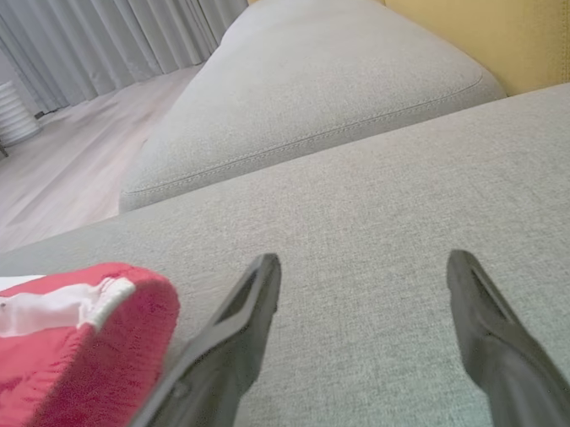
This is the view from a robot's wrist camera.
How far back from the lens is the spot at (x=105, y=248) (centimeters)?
33.9 cm.
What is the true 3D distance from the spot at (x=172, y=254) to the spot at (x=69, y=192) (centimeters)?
172.2 cm.
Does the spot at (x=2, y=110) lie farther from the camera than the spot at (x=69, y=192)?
Yes.
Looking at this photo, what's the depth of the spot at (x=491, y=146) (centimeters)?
27.4 cm.
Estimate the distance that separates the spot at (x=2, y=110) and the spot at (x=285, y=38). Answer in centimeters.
281.9 cm.
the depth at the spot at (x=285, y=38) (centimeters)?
94.1 cm.
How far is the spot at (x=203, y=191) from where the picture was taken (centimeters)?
40.3 cm.
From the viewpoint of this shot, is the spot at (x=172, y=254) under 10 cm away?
No.
